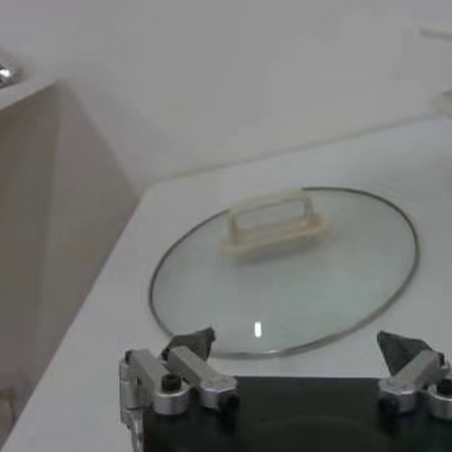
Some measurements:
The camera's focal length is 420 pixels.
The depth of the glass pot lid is 41.9 cm.
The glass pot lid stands 5.6 cm high.
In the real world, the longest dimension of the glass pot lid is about 27.7 cm.
